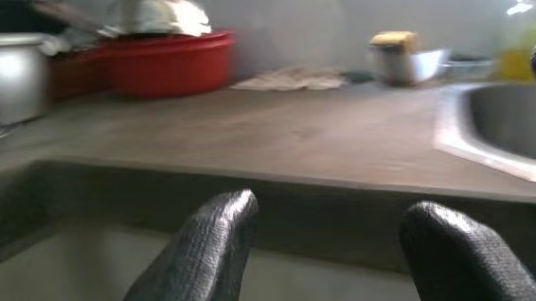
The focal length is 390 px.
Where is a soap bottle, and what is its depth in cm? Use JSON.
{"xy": [528, 25], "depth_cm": 65.3}
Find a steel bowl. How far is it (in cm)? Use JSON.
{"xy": [150, 14], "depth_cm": 72.4}
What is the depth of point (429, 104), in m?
0.56
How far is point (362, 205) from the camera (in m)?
0.31
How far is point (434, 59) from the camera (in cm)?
69.9
